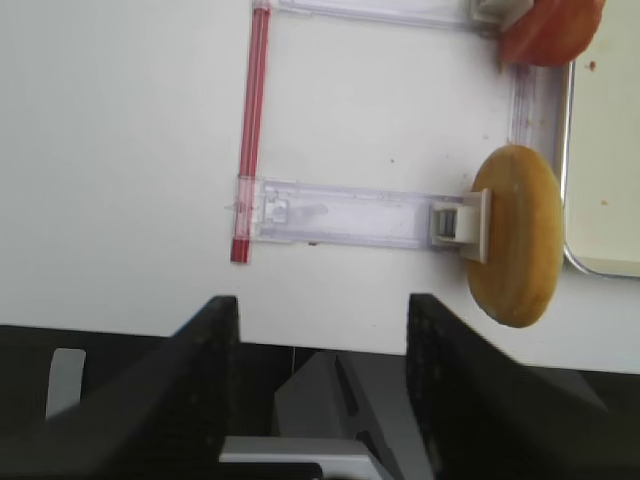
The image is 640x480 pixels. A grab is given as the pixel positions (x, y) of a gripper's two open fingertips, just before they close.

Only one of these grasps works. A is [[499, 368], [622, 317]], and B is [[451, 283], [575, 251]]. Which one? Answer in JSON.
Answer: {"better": "B", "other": "misses"}

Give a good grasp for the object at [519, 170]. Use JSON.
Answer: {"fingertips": [[454, 260], [579, 207]]}

